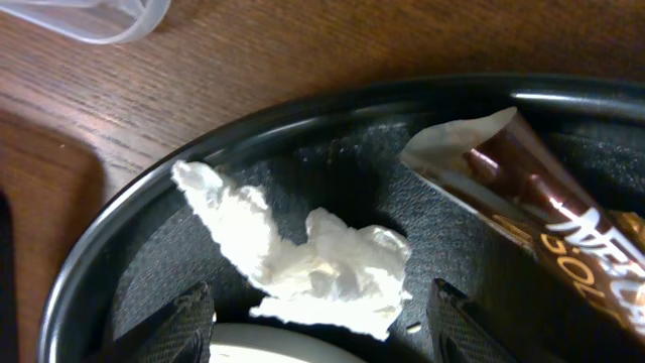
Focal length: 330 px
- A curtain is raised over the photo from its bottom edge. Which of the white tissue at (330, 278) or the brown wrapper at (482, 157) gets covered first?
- the white tissue
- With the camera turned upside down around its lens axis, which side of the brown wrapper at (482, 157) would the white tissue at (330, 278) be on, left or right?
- right
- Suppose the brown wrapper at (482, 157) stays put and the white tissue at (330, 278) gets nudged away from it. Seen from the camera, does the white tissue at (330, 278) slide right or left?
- left
